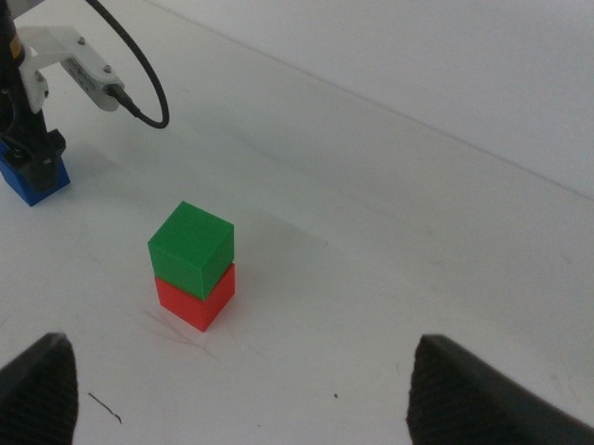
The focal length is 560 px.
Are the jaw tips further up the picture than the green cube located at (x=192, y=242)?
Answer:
no
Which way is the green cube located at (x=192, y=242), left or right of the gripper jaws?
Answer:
left
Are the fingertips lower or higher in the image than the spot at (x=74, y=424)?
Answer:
higher
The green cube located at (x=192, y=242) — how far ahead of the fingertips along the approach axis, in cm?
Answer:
30.0 cm
